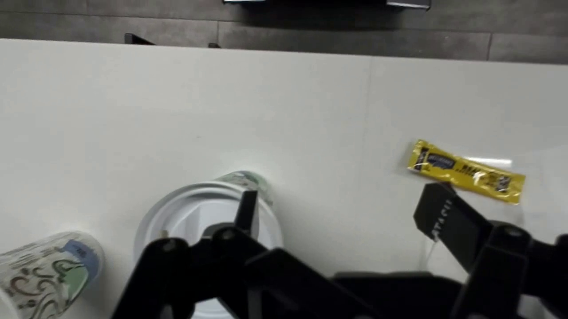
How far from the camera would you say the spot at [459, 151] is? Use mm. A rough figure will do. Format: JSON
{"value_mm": 301}
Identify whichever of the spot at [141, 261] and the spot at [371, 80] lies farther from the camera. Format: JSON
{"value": "spot at [371, 80]"}
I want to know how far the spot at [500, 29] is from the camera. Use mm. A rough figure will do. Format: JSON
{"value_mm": 1090}
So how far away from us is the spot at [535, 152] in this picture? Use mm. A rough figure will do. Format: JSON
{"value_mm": 296}
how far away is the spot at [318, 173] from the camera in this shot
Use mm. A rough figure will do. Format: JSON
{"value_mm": 313}
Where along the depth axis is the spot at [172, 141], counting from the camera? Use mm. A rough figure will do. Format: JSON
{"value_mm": 316}
